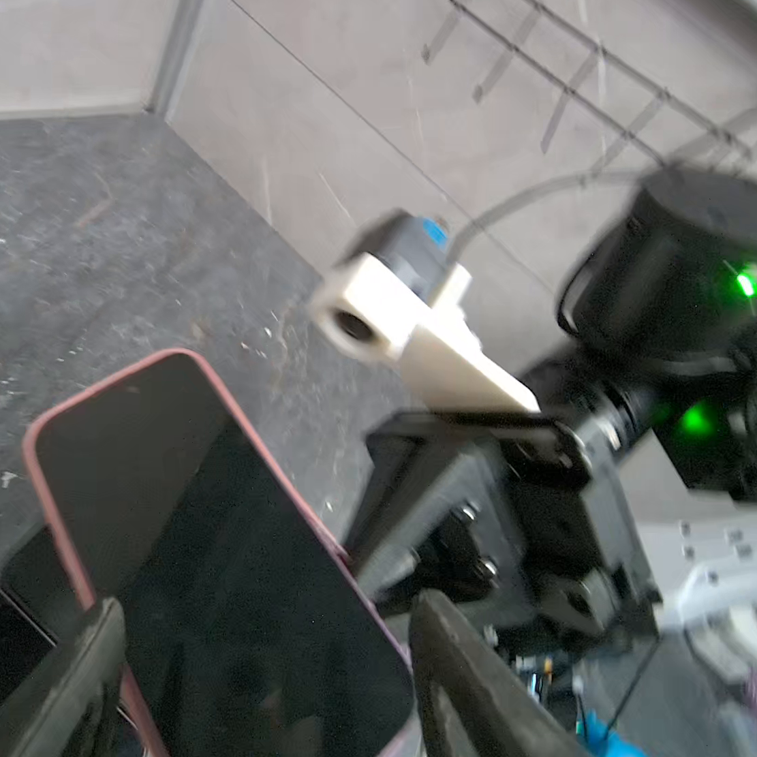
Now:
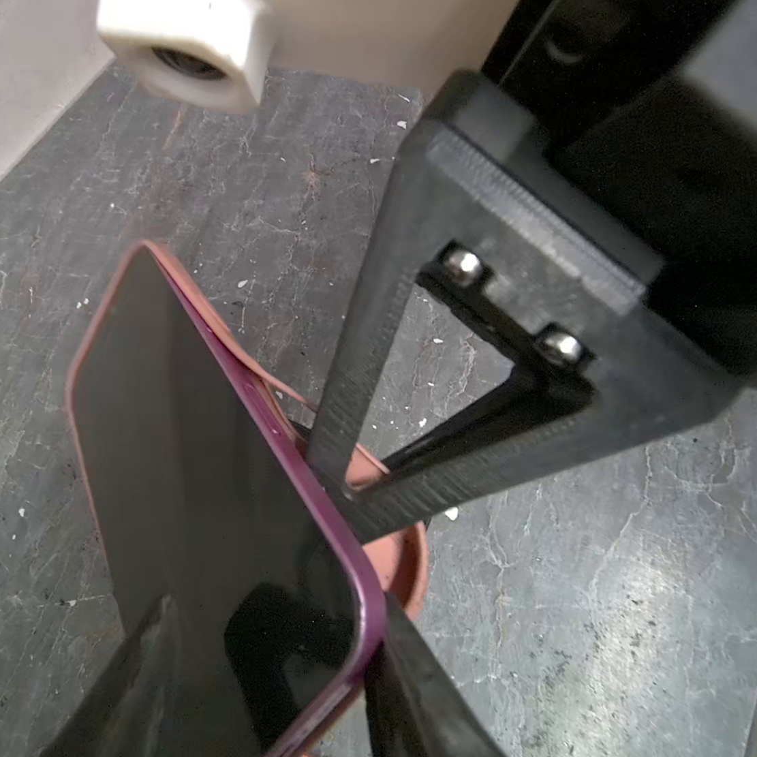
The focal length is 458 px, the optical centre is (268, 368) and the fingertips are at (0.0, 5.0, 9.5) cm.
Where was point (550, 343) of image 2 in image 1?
[483, 562]
